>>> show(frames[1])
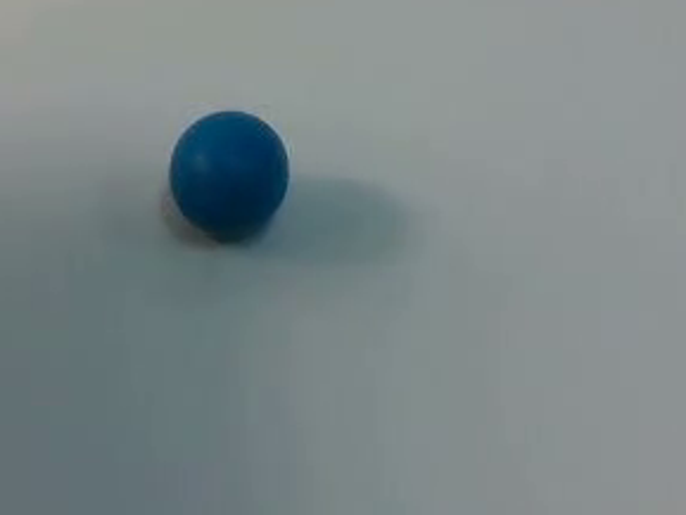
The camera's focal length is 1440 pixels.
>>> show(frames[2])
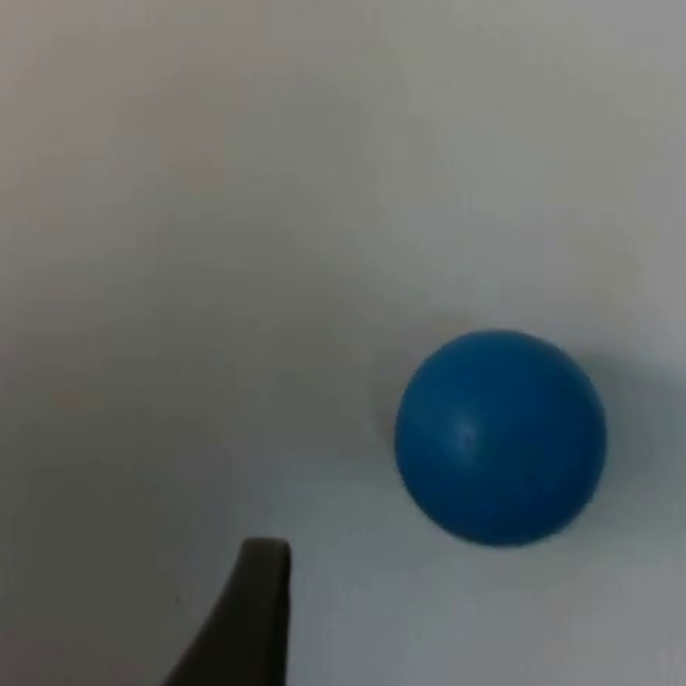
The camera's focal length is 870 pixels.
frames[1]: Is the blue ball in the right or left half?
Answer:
left
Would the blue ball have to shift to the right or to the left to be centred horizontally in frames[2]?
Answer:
left
